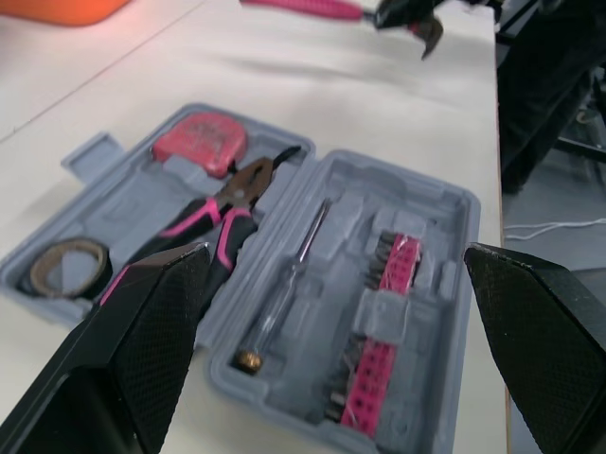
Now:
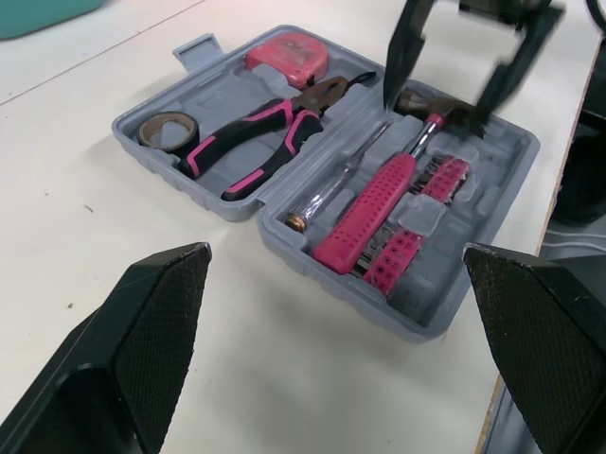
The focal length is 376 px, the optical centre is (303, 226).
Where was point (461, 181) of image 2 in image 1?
[417, 263]
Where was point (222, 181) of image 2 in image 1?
hidden
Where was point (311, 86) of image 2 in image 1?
[234, 174]
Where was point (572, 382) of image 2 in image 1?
on the gripper
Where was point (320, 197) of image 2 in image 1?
[271, 318]
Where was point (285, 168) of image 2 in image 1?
[224, 292]
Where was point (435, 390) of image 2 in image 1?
out of view
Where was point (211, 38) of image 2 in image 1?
[107, 137]
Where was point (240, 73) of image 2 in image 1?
[148, 168]
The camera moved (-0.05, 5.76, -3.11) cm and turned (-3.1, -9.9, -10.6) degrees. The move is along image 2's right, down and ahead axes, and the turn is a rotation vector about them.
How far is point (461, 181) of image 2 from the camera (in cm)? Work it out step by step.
Match in image 1: (417, 263)
Lens distortion: small
Without the rotation = (417, 263) rotated by (3.1, 9.9, 10.6) degrees = (484, 272)
Disparity in y = 272 − 181 = 91 px
Pixels from centre = 272 − 226 = 46 px
Depth = (focal length × move down − pixels from centre × move ahead) ÷ disparity = (376 × 5.76 − 46 × (-3.11)) ÷ 91 = (2165.76 − (-143.06)) ÷ 91 = 2308.82 ÷ 91 = 25.4 cm
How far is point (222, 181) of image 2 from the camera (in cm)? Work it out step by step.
Match in image 1: hidden, so can't triangulate
Depth by eye ≈ 24.8 cm
